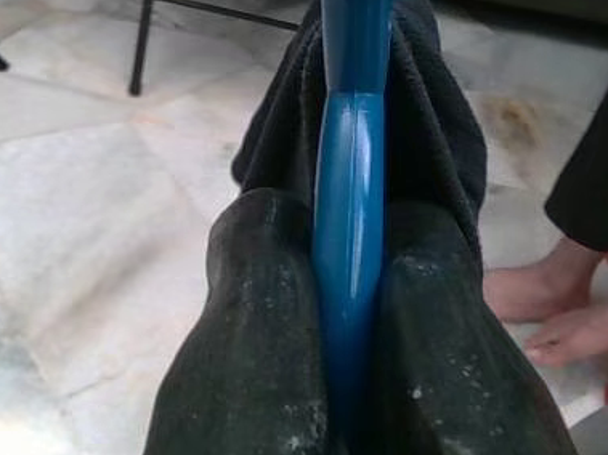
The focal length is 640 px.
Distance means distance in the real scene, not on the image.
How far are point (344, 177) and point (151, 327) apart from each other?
845 millimetres

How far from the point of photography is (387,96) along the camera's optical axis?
102mm

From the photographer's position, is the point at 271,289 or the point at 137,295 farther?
the point at 137,295

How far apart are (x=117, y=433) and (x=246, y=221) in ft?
2.557

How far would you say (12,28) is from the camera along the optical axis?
1.264m

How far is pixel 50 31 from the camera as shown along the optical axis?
1268 millimetres

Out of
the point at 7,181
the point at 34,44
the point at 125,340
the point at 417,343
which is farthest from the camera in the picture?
the point at 34,44

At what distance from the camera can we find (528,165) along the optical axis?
3.831 ft

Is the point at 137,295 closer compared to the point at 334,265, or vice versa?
the point at 334,265

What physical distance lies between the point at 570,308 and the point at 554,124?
0.476m

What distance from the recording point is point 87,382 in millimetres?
822

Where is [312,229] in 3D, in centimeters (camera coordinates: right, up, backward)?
(0.1, 0.0, -8.6)

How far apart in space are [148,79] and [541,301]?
0.792m

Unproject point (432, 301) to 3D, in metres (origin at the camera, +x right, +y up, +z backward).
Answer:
(0.014, -0.008, -0.070)

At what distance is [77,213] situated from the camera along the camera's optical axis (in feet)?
3.231

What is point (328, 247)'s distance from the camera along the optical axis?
0.077 metres

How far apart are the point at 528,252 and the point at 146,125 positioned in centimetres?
67.8

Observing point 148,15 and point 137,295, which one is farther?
point 148,15

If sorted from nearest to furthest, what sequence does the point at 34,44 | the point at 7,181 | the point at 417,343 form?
the point at 417,343, the point at 7,181, the point at 34,44

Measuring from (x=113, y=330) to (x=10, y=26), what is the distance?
0.758 m

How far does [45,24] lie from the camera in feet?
4.191

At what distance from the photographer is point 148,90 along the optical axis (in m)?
1.185

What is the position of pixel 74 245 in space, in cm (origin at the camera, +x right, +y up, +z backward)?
(-34.2, -2.7, -94.8)
